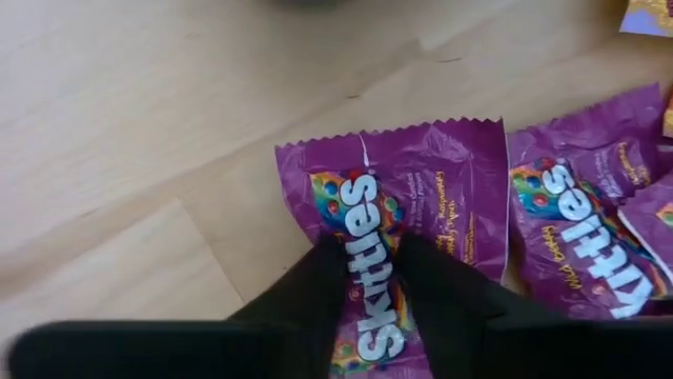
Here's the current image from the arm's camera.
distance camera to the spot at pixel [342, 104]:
9.9 cm
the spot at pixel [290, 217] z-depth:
10.2 cm
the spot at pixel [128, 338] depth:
3.4 cm
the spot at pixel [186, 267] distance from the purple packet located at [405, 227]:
6.6 cm
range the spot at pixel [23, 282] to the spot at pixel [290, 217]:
8.2 cm
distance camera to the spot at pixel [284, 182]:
9.6 cm
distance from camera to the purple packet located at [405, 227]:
9.5 cm
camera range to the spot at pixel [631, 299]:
9.0 cm
